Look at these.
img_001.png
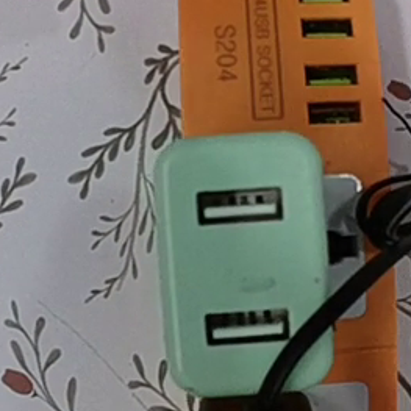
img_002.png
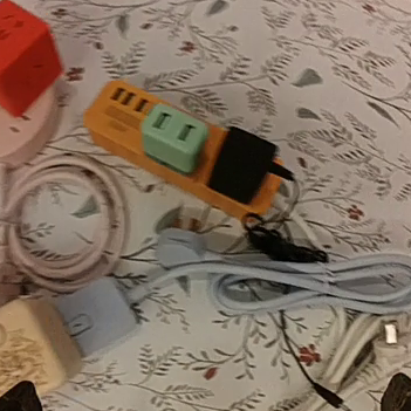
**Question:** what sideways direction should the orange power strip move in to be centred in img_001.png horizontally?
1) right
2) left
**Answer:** 2

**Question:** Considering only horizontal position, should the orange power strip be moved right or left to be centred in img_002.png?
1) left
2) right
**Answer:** 2

